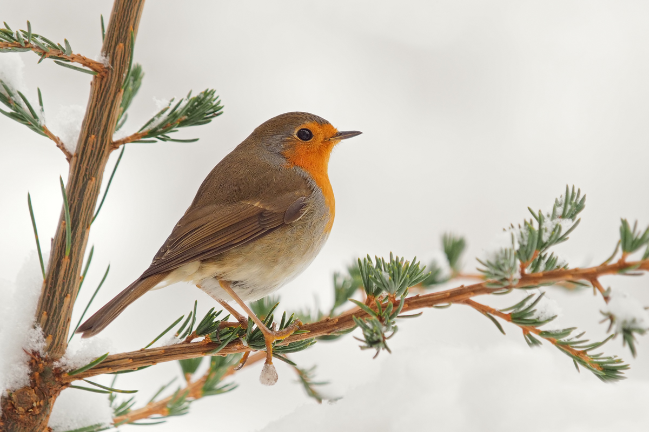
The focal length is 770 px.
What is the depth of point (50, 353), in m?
0.23
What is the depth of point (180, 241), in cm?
28.8
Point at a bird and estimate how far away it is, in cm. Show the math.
Pixel: (249, 224)
Opposite edges: (91, 335), (337, 129)
Apparent size = sqrt((337 - 91)**2 + (335 - 129)**2) = 321 px
Physical size ~ 12.4 cm
Distance = focal length * physical size / apparent size = 770 * 12.4 / 321 = 29.7 cm
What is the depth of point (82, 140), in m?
0.23
